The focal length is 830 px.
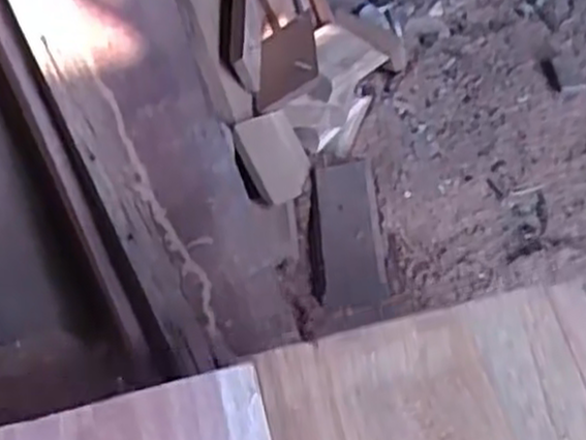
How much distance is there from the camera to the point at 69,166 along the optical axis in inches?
41.84

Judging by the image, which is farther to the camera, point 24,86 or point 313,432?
point 24,86

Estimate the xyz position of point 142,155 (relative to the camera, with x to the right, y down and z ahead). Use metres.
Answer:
(-0.190, -0.081, 1.061)

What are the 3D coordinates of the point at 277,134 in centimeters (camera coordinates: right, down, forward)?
(-2.6, -14.6, 141.4)

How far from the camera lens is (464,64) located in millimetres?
1537

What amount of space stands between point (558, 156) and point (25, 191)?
0.87 metres

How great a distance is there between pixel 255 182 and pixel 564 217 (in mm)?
525

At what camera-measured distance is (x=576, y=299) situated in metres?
0.51

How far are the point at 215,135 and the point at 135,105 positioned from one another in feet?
0.38

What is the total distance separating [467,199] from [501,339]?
2.929ft

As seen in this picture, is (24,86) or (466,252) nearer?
(24,86)

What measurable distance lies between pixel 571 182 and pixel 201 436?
1061mm

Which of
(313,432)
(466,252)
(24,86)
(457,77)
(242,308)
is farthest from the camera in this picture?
(457,77)

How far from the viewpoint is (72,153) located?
3.408 ft

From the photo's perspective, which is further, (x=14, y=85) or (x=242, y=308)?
(x=242, y=308)

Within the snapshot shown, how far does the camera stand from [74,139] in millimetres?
1020

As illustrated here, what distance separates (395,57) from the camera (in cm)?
151.7

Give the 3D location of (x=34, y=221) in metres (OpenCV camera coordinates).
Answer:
(-0.358, 0.002, 1.177)

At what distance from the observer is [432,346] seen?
1.635ft

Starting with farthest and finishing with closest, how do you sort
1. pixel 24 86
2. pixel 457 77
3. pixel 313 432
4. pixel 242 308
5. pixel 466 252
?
pixel 457 77 > pixel 466 252 > pixel 242 308 > pixel 24 86 > pixel 313 432

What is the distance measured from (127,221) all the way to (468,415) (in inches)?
26.54

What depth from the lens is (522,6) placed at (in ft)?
5.33

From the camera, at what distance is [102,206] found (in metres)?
1.04
